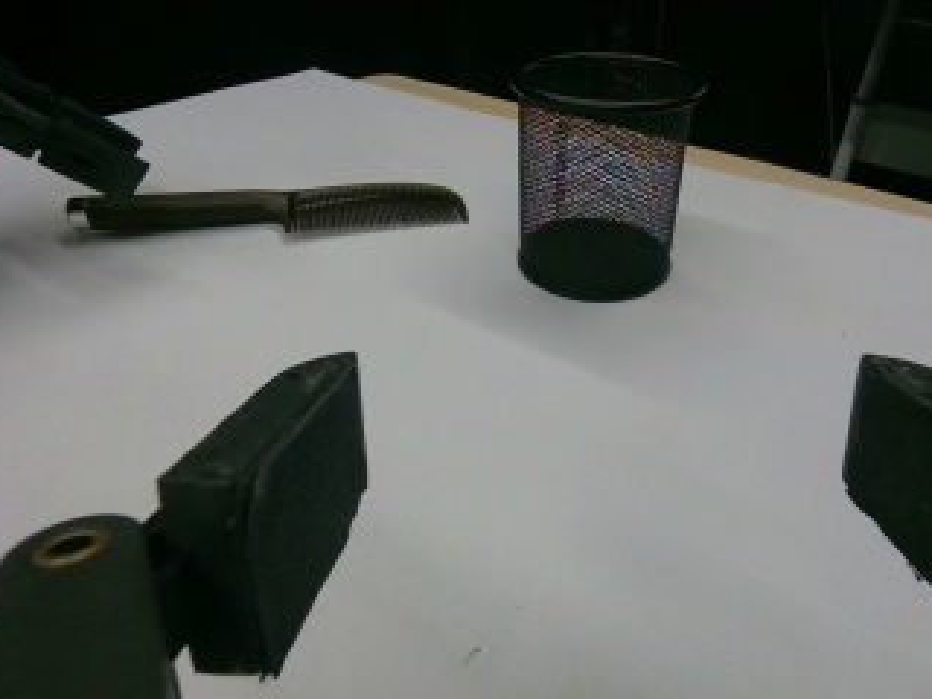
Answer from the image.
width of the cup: 7.5 cm
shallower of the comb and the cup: The cup
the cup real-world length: 12.4 cm
